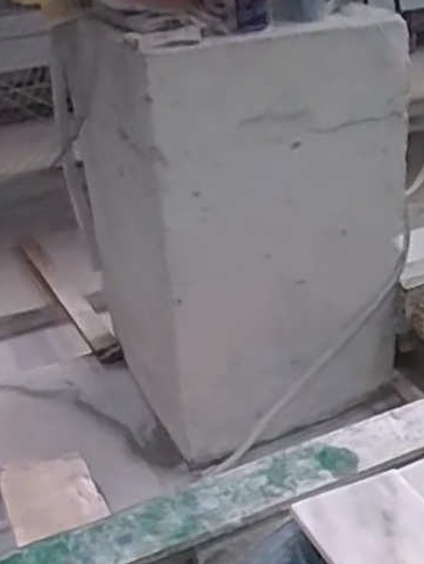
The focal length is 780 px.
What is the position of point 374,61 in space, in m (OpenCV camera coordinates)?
(0.303, -0.412, 1.434)

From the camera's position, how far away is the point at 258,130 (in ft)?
4.62

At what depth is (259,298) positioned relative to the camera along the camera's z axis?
5.267 ft

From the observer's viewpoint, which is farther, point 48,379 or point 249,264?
point 48,379

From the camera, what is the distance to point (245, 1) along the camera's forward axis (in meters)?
1.38

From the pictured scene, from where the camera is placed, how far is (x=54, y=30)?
5.749 feet

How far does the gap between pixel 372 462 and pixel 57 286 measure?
5.604ft

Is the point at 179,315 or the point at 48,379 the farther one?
the point at 48,379

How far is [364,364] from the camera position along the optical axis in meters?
1.74

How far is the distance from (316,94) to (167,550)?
99.0cm

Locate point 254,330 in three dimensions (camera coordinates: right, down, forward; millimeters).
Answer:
(91, 104, 1640)

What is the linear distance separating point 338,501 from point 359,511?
0.02 m

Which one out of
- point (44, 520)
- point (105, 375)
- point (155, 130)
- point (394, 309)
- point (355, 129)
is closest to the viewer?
point (44, 520)

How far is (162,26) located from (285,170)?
34.4 centimetres

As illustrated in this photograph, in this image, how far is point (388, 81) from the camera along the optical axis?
147.3 cm

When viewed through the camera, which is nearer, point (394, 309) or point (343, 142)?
point (343, 142)

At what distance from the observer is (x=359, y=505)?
597mm

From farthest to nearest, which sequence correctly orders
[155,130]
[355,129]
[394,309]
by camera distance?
1. [394,309]
2. [355,129]
3. [155,130]

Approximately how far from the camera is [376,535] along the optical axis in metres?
0.57

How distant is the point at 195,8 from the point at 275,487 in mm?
997

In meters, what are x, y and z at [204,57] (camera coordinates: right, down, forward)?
(-0.011, -0.382, 1.331)

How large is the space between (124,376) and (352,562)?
4.914 ft

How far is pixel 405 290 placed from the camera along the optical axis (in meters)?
1.70
